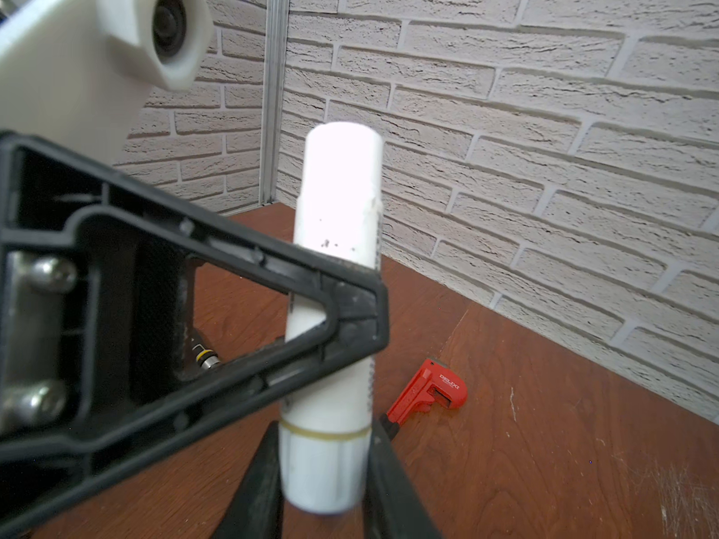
Depth-wise, the spot at pixel x=602, y=512 exceeds the spot at pixel x=405, y=493 by 0.262m.
Measured from the camera, the spot at pixel x=488, y=161 is 0.545m away.
The depth of the spot at pixel x=678, y=27 is 0.401m.
From the viewpoint of this photo, the spot at pixel x=458, y=264 is 0.626m away.
In camera coordinates, the spot at pixel x=676, y=390 has a depth of 0.516m.
From the lens, the spot at pixel x=398, y=48 is about 0.556m away.
